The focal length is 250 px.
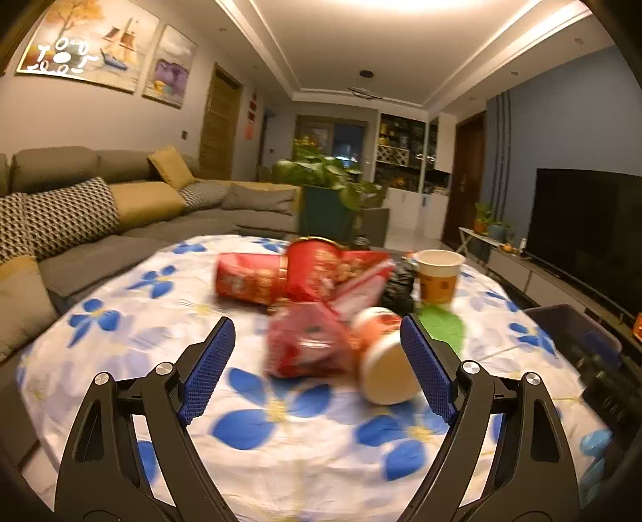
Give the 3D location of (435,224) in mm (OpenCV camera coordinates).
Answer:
(2178, -610, 4169)

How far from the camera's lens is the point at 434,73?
8.045ft

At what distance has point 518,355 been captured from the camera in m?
0.199

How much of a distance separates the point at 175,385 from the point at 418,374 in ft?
0.302

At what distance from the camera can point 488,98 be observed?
2297 mm

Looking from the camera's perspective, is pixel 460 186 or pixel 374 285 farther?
pixel 460 186

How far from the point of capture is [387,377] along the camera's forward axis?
163 mm

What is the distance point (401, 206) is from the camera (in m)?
4.698

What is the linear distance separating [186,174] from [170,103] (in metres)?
0.790

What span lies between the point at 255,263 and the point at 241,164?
379.7 cm

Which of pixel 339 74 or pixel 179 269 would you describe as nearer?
pixel 179 269

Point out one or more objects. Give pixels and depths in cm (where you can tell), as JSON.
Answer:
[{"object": "grey sofa", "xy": [100, 259]}, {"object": "flowered tablecloth", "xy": [281, 422], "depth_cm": 14.8}, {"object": "black bag", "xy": [395, 287], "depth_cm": 29.5}, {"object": "red tube", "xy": [249, 276], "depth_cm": 26.5}, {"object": "upright orange cup", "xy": [437, 276], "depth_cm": 28.7}, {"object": "potted plant", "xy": [324, 193], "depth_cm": 62.6}]

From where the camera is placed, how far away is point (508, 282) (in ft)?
5.405

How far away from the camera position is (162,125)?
5.360 ft

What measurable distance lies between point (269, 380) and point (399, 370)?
106 millimetres

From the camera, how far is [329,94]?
162.63 inches

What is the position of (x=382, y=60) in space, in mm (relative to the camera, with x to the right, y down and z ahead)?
(880, -2713, 2487)

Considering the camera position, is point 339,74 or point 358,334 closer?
point 358,334
